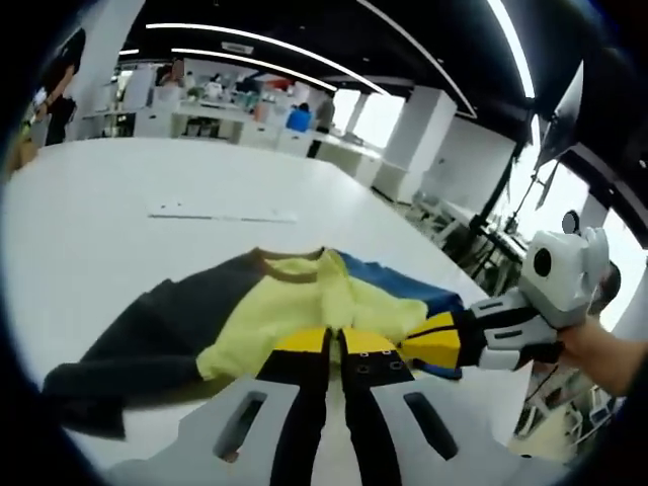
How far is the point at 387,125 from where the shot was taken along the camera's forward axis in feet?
15.63

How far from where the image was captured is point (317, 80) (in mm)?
5426

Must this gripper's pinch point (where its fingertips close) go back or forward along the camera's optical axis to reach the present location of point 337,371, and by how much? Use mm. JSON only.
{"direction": "forward", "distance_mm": 69}

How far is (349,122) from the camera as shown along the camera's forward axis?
5.70 meters

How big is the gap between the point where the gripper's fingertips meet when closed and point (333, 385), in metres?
0.11

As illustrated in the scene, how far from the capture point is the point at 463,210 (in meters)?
2.12

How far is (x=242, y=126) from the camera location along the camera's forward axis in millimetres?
1833

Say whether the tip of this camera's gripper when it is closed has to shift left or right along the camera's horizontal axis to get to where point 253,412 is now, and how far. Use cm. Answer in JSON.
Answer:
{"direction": "left", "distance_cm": 2.2}

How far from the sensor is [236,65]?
4.14m

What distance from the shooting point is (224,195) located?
40.8cm

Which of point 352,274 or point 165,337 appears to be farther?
point 352,274

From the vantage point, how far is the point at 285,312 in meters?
0.24

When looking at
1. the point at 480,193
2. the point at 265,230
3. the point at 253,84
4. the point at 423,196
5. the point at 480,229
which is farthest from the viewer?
the point at 253,84

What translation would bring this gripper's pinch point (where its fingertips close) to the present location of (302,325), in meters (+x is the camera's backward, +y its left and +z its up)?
(-0.104, 0.032, -0.048)

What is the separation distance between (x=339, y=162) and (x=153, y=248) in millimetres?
3150

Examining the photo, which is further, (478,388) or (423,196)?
(423,196)

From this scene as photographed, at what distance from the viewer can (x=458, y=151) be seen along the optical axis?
4.05m

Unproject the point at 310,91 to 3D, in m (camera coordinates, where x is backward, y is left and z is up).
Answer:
(-5.612, 0.705, 4.623)

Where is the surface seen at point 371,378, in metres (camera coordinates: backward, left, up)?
(-0.064, -0.014, -0.050)

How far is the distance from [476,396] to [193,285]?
0.41m

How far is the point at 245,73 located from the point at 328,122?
3311mm

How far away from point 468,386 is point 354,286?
245 mm

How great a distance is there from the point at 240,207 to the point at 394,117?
5.42 meters

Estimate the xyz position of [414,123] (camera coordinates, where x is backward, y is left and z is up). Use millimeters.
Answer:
(-3774, -1700, 2396)

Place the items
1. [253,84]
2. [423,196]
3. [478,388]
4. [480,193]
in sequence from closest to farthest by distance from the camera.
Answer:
[478,388] < [423,196] < [480,193] < [253,84]

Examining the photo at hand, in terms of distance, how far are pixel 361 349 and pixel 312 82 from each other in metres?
7.30

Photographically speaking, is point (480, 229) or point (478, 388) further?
point (480, 229)
